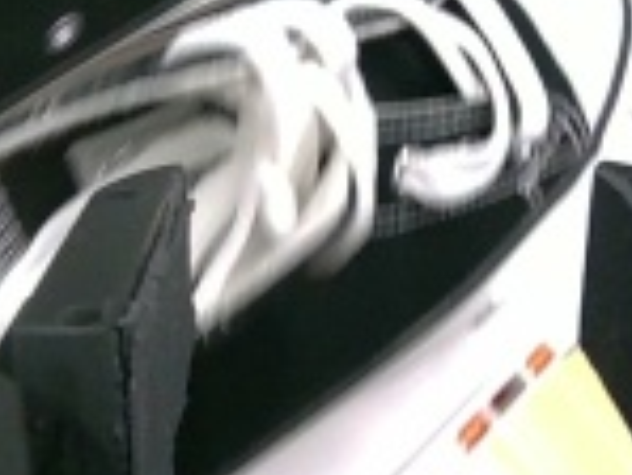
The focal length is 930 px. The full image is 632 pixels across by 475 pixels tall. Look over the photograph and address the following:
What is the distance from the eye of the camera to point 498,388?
0.695ft

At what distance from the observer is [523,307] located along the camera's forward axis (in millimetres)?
218

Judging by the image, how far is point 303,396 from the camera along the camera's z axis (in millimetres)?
179

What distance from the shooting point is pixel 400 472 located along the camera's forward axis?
19.9 centimetres

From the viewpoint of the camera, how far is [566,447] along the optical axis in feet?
1.37

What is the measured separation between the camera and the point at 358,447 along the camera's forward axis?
197mm
